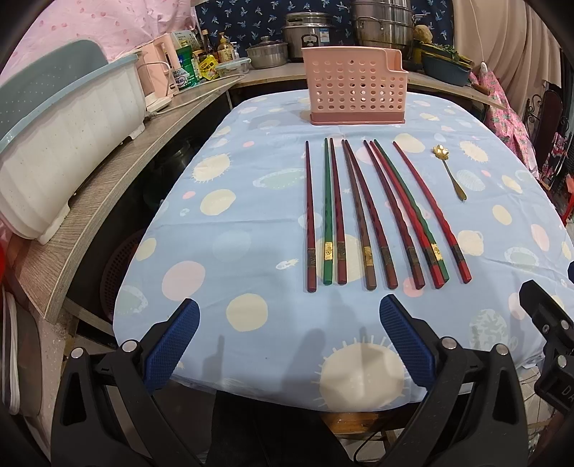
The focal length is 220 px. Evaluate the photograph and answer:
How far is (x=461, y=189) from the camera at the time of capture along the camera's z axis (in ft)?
0.713

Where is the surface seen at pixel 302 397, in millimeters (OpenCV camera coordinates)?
(10, 116, 124)

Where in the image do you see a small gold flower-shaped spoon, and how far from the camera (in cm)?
[448,172], 24.2 cm

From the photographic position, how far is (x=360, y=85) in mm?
300

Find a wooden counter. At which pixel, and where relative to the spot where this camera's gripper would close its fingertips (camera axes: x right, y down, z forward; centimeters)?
(118,172), offset (-25.7, -12.6, 12.3)

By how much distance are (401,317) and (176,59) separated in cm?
83.1

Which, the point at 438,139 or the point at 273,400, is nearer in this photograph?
the point at 273,400

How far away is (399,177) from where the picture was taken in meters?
0.241

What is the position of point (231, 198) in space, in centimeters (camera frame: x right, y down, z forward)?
(-6.9, -4.2, 26.3)

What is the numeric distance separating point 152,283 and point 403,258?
25.1 centimetres

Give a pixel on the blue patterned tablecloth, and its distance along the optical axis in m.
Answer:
(258,201), 0.251 m

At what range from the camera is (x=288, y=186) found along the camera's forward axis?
0.261 m

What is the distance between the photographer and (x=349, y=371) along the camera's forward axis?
0.423 feet

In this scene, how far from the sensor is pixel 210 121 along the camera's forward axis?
0.632 meters

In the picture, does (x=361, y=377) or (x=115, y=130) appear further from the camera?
(x=115, y=130)

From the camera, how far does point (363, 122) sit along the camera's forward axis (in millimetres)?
348

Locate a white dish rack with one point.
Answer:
(64, 144)

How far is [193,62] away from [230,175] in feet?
2.504

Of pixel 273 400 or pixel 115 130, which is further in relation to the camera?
pixel 115 130

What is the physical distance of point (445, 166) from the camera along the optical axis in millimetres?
252

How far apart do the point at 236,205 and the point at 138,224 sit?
1.837 ft

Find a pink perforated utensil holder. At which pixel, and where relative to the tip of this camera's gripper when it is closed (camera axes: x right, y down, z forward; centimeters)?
[353,88], offset (11.0, -27.8, 17.2)
